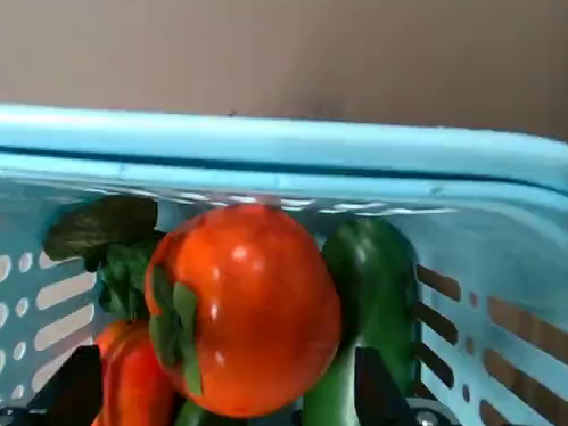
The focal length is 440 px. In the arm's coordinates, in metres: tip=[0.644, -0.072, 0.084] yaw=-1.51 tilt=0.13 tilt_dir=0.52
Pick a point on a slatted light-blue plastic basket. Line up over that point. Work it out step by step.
Slatted light-blue plastic basket: pixel (322, 133)
Spot straight below the gripper: (231, 352)
Gap right in the image ≈ 0.026 m
Gap up in the image ≈ 0.066 m
Image right, in the arm's axes = (cos(yaw), sin(yaw)) = (cos(-1.51), sin(-1.51)) = (0.061, -0.998)
Image up, in the arm's axes = (-sin(yaw), cos(yaw)) = (0.998, 0.061)
Move = gap right × image right + gap up × image up = 0.026 × (0.061, -0.998) + 0.066 × (0.998, 0.061) = (0.067, -0.022) m
Goal = tip + move = (0.644, -0.072) + (0.067, -0.022) = (0.711, -0.094) m
Length of the move = √(0.067² + (-0.022)²) = 0.071 m
Lined up before the move (within 0.02 m)? 0.071 ≥ 0.02, so no
